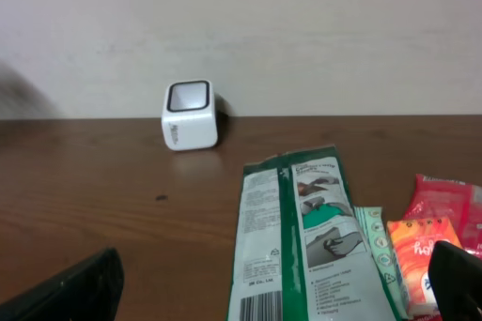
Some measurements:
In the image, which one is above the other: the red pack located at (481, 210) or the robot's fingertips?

The red pack located at (481, 210)

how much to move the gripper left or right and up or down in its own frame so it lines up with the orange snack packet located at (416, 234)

Right: 122 millimeters, down: 91 millimeters

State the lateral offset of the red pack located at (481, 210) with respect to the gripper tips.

Right: 203 millimeters

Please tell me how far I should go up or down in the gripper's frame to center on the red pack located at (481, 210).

Down: 94 millimeters

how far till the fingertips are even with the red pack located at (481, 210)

Around 176 millimeters

